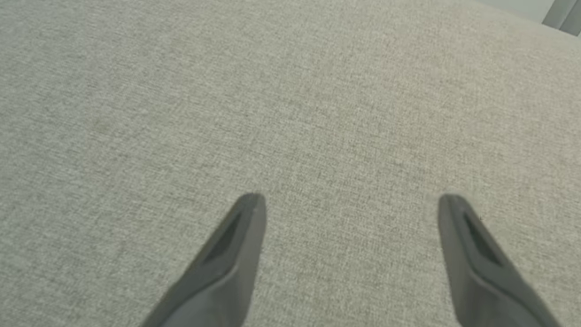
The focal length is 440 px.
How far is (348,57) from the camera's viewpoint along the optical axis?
258mm

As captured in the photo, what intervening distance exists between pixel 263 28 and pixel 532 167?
17.1 centimetres

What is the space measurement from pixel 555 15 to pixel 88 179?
2.402 feet

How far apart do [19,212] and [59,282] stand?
3.4cm

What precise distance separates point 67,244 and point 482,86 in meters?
0.234

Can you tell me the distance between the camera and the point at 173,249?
16.0cm

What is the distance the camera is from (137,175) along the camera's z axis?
180 mm

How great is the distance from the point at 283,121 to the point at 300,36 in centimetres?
7.9

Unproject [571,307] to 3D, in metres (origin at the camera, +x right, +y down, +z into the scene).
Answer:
(0.114, 0.058, 0.160)

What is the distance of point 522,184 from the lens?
0.668 ft

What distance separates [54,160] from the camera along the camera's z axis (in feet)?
0.592

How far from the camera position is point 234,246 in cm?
9.1

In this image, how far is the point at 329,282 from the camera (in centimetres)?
15.8

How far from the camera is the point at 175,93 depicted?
214 millimetres

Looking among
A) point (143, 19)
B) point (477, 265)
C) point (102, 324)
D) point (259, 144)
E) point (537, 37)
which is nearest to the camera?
point (477, 265)

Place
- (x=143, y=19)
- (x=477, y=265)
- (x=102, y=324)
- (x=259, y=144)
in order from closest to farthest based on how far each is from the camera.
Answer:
1. (x=477, y=265)
2. (x=102, y=324)
3. (x=259, y=144)
4. (x=143, y=19)

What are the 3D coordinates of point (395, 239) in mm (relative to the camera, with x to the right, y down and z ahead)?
(43, 31, 173)

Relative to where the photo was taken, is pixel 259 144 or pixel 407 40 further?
pixel 407 40

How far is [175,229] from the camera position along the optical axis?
0.543 feet

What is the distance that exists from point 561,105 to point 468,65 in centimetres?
6.4

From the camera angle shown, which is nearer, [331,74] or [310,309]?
[310,309]

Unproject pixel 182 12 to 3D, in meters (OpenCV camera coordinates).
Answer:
(-0.062, -0.088, 0.265)

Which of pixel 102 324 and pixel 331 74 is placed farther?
pixel 331 74
